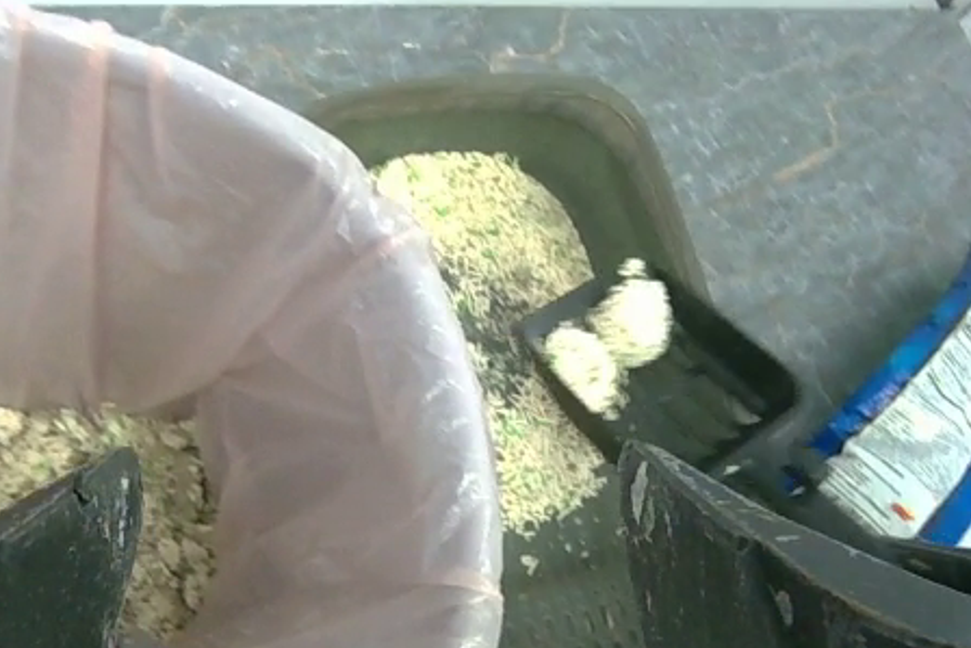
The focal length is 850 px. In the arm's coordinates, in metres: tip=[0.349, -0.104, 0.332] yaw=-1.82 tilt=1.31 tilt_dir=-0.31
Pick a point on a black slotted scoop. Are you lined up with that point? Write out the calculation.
Black slotted scoop: at (720, 404)
Spot straight below the gripper: (282, 603)
Gap right in the picture: about 0.212 m
Gap up in the picture: about 0.108 m
Picture right, in the arm's axes = (cos(yaw), sin(yaw)) = (cos(-1.82), sin(-1.82)) = (-0.247, -0.969)
Picture up, in the arm's axes = (-sin(yaw), cos(yaw)) = (0.969, -0.247)
Move = gap right * picture right + gap up * picture up = 0.212 * (-0.247, -0.969) + 0.108 * (0.969, -0.247) = (0.052, -0.232) m
Target = tip + move = (0.349, -0.104) + (0.052, -0.232) = (0.401, -0.336) m
Length of the move = sqrt(0.052^2 + (-0.232)^2) = 0.238 m
Lined up (within 0.02 m)? 0.238 >= 0.02, so no
